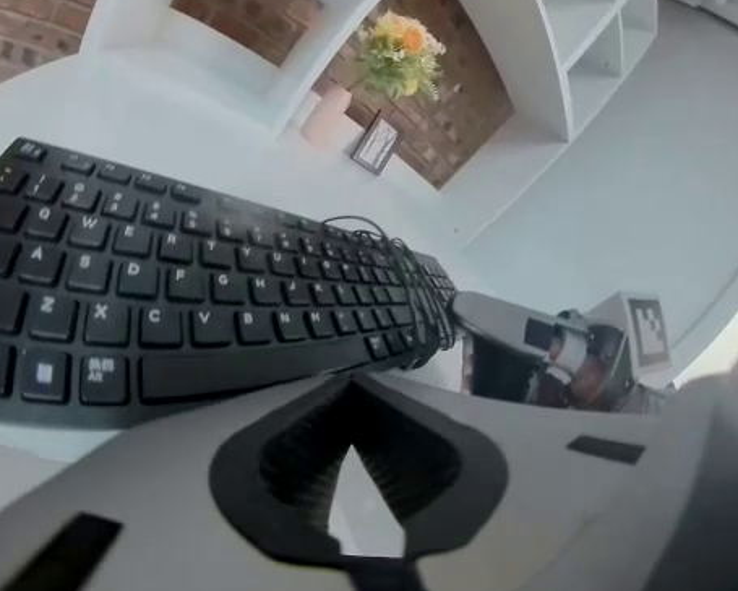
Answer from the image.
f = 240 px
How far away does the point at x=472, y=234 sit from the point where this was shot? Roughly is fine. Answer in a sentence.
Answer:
Its depth is about 76 cm.
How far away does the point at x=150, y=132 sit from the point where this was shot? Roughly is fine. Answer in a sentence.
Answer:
Its depth is about 13 cm.
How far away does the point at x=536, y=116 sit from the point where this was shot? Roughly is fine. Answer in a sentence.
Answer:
Its depth is about 57 cm.
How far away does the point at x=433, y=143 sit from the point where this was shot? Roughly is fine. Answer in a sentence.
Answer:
Its depth is about 75 cm.
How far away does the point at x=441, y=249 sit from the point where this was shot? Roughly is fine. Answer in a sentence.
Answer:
Its depth is about 61 cm.
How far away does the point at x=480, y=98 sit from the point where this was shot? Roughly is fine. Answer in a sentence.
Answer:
Its depth is about 64 cm.
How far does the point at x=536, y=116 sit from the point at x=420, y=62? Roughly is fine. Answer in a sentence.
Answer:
It comes to 59 cm.
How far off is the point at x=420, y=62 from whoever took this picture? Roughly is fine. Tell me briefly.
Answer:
Close to 27 cm.
